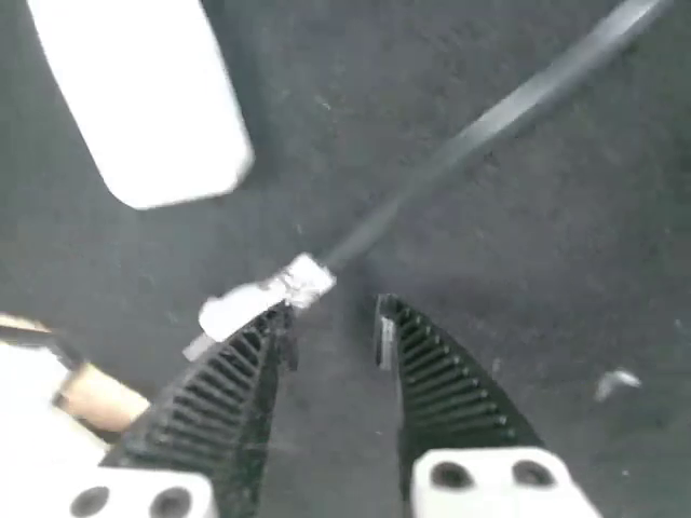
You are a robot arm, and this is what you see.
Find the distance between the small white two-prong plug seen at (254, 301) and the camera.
Approximately 150 mm.
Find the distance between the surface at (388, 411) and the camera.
Approximately 172 mm.
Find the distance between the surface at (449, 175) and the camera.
Approximately 129 mm.
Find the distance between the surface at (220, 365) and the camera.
Approximately 101 mm.
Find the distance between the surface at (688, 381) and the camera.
Approximately 154 mm.
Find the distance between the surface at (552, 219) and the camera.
Approximately 132 mm.
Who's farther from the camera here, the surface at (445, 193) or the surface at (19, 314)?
The surface at (19, 314).
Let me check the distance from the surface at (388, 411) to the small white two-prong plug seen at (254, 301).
Approximately 63 mm.
